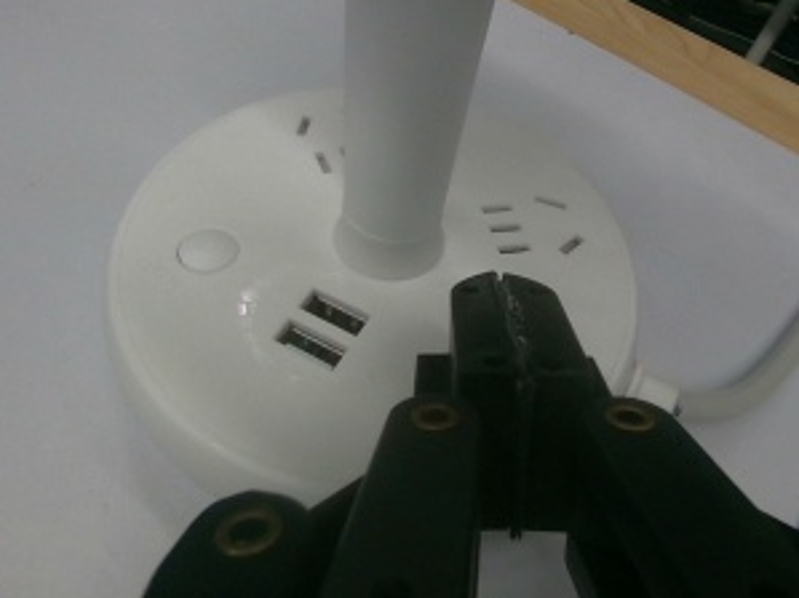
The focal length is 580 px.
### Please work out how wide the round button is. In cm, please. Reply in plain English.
Close to 1.2 centimetres.

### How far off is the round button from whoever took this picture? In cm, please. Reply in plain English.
12.1 centimetres, roughly.

